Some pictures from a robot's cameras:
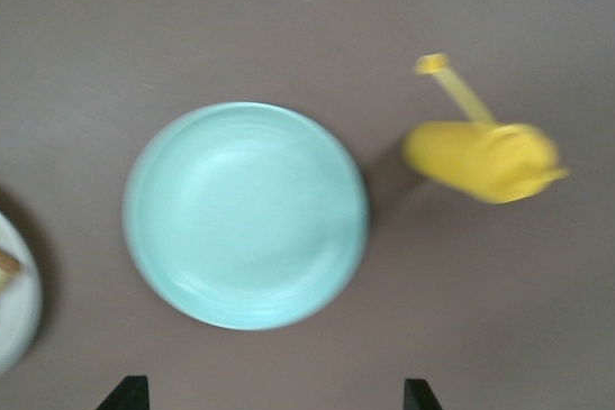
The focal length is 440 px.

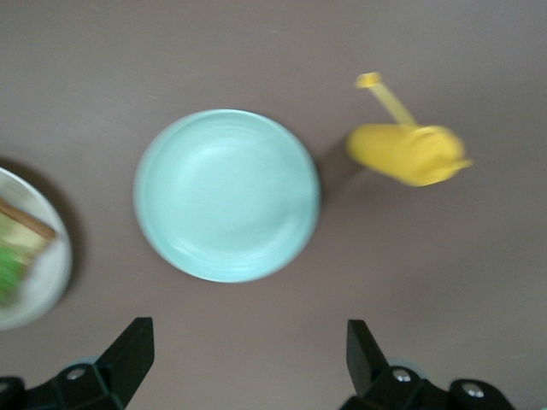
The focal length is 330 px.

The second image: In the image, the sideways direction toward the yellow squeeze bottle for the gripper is right.
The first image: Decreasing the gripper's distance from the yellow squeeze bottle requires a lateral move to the right.
